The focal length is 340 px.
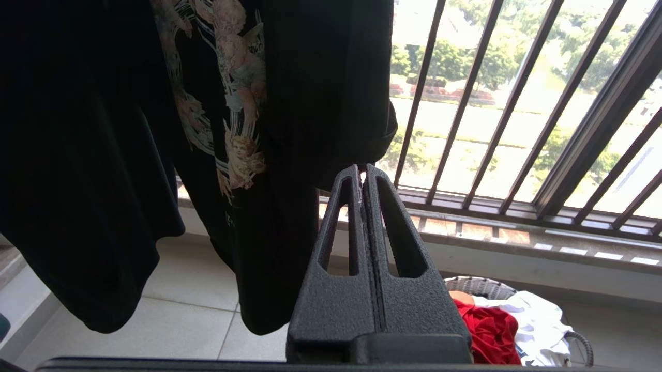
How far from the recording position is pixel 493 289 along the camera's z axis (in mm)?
933

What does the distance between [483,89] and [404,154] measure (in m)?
0.28

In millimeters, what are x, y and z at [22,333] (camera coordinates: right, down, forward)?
(-960, 450, 1042)

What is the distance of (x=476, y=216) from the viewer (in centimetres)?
116.3

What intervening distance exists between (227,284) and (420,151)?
33.15 inches

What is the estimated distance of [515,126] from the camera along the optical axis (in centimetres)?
97.9

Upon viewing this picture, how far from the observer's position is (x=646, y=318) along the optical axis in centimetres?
123.3

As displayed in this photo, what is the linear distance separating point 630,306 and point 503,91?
102.2cm

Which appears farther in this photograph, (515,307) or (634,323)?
(634,323)

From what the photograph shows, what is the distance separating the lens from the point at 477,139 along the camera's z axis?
1022 millimetres

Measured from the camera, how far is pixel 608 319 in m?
1.22

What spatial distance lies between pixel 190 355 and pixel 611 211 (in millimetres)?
1491

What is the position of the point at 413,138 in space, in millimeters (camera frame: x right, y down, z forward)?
(256, -158, 1048)

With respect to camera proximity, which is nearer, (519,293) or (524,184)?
(519,293)

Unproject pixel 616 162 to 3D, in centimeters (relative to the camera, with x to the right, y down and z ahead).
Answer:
(86.3, -8.1, 100.9)

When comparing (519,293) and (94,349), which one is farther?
(94,349)

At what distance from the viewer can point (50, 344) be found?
1.07m

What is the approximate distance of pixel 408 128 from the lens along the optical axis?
99.3 centimetres

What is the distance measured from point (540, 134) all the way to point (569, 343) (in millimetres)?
566

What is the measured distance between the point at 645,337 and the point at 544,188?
2.152ft

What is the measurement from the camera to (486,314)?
774mm
